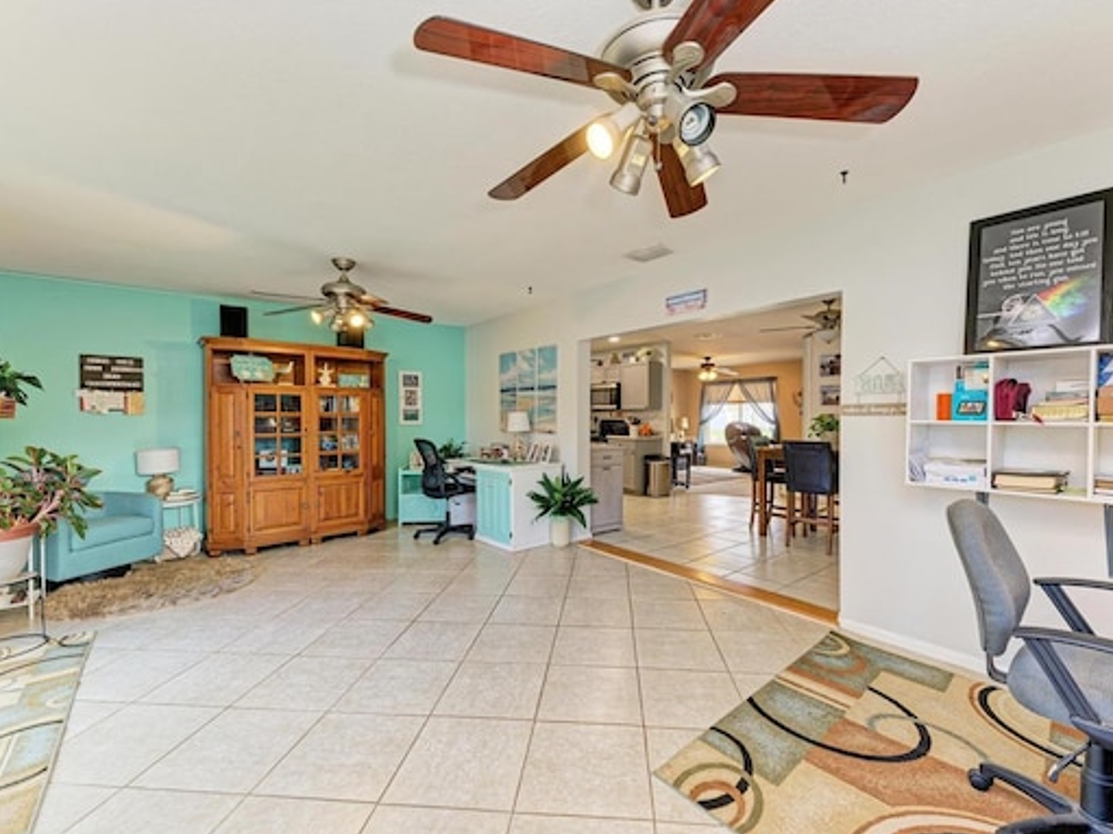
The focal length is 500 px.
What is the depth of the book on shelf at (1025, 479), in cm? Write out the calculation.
Edge pixels: (991, 480), (1067, 482)
True size ≈ 34.8 cm
Size in the image = √((1067 − 991)² + (482 − 480)²) = 76 px
Depth = focal length × true size ÷ size in the image = 500 × 34.8 ÷ 76 = 228.9 cm
